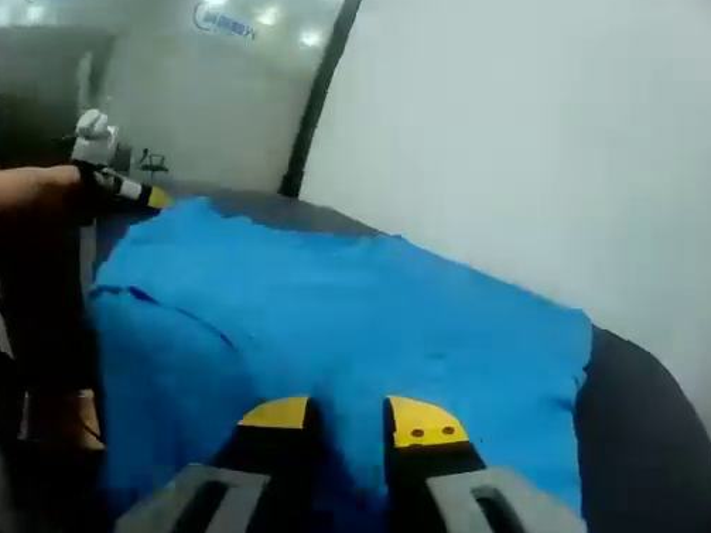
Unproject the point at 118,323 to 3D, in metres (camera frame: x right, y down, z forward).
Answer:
(-0.135, 0.033, 0.128)

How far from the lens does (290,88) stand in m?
0.938

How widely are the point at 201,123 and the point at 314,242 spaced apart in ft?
2.310

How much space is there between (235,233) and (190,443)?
0.950 feet

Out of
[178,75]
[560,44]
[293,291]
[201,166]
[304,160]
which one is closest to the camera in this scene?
[293,291]

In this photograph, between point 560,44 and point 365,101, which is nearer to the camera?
point 560,44

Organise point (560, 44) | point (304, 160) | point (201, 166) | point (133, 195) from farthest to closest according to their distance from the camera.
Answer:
point (304, 160) → point (201, 166) → point (560, 44) → point (133, 195)

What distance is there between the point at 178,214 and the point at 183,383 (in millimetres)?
311

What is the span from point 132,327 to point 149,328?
0.035ft

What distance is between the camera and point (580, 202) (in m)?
0.492

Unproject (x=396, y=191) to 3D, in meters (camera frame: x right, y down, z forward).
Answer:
(0.115, -0.210, 0.817)

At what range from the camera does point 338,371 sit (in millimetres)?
161

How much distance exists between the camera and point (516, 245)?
1.973 ft

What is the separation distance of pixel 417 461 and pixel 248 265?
9.54 inches

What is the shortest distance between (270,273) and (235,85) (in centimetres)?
86.4

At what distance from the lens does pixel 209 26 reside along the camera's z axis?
2.048 ft

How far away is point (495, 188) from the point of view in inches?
24.72

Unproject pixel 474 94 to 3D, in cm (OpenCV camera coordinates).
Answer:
(31.0, -44.7, 63.9)

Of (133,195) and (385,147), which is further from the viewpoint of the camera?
(385,147)

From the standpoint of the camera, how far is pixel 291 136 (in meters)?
1.041

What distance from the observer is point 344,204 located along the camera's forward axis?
953 millimetres

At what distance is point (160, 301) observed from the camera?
166mm

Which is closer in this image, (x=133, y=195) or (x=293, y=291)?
(x=293, y=291)
